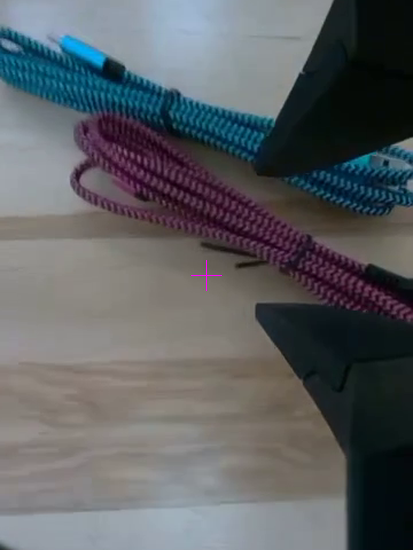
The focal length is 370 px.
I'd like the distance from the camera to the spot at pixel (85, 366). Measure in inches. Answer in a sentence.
The camera sees the spot at pixel (85, 366) at a depth of 5.1 inches.
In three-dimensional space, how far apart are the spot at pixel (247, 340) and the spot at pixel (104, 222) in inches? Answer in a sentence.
The Euclidean distance from the spot at pixel (247, 340) to the spot at pixel (104, 222) measures 2.7 inches.
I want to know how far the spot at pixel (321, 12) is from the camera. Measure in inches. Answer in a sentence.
The distance between the lens and the spot at pixel (321, 12) is 6.5 inches.
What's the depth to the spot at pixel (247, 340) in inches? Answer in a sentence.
The camera sees the spot at pixel (247, 340) at a depth of 5.2 inches.
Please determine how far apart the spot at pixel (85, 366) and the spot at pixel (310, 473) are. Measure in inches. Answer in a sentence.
Measured in 3D, the distance from the spot at pixel (85, 366) to the spot at pixel (310, 473) is 3.3 inches.
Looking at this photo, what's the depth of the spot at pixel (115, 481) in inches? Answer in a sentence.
From the viewpoint of this photo, the spot at pixel (115, 481) is 4.8 inches away.
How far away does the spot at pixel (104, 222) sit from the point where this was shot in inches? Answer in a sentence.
Along the camera's viewing axis, the spot at pixel (104, 222) is 5.5 inches out.
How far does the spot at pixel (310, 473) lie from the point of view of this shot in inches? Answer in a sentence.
The spot at pixel (310, 473) appears at a camera distance of 4.9 inches.
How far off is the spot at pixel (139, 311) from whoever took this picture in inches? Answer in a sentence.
From where the picture was taken, the spot at pixel (139, 311) is about 5.3 inches away.
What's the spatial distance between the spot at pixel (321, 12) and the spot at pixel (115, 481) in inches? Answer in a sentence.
The segment joining the spot at pixel (321, 12) and the spot at pixel (115, 481) has a length of 8.2 inches.
